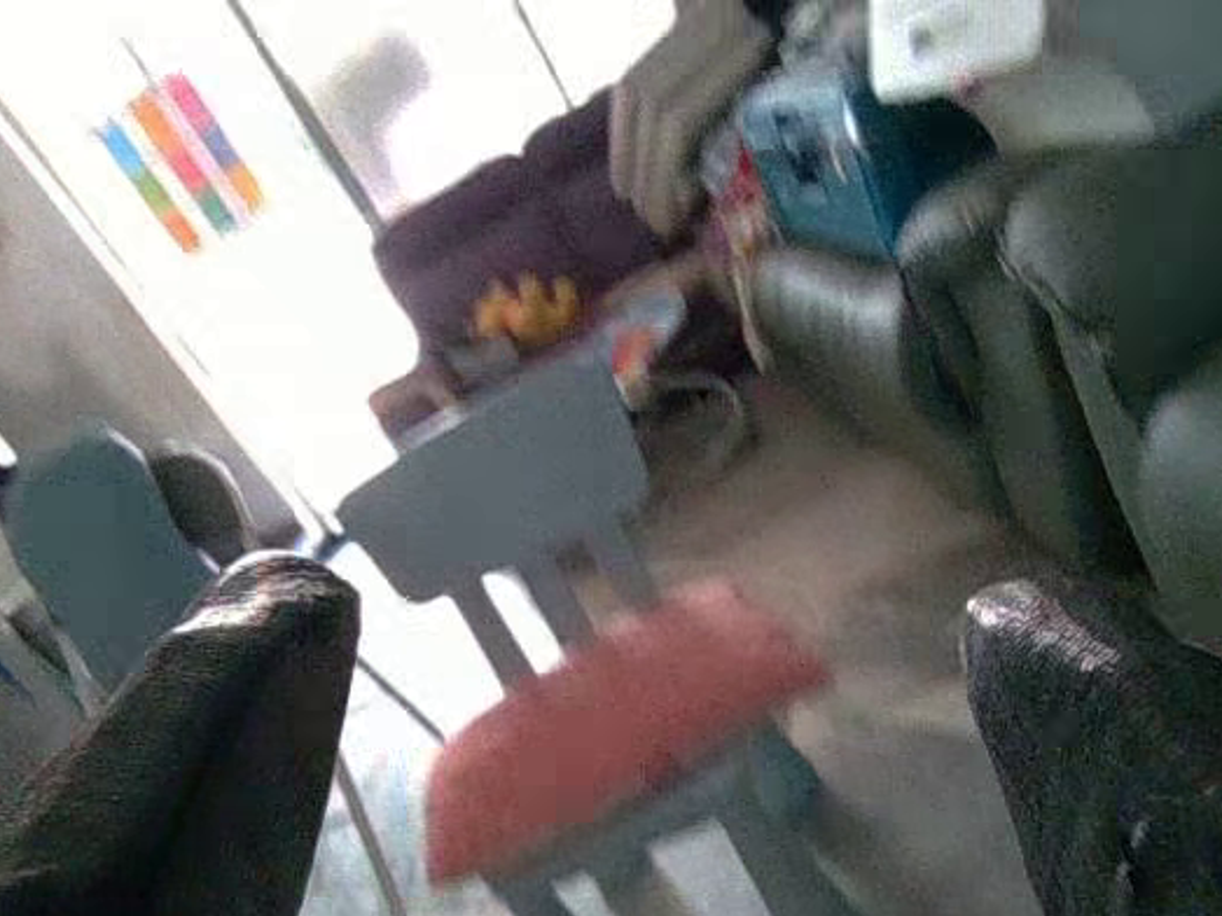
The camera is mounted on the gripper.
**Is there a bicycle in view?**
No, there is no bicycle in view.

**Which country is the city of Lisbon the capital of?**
Lisbon is the capital of Portugal.

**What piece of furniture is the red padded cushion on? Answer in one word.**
Chair

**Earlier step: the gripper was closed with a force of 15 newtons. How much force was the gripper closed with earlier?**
The gripper was closed with a force of 15 newtons.

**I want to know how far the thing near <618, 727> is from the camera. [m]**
0.909

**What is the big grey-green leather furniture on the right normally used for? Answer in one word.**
Sitting

